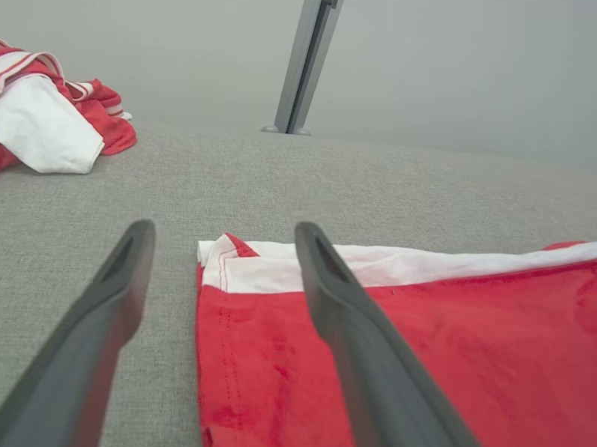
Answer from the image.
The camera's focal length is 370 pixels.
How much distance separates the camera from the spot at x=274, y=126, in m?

about 0.744 meters

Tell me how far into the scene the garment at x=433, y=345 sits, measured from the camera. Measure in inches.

about 7.8 inches

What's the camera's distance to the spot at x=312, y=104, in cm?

about 73.6 centimeters

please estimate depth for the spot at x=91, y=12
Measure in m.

about 0.533 meters

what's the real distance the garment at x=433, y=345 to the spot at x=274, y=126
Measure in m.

about 0.616 meters

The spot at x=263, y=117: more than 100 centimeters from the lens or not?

no

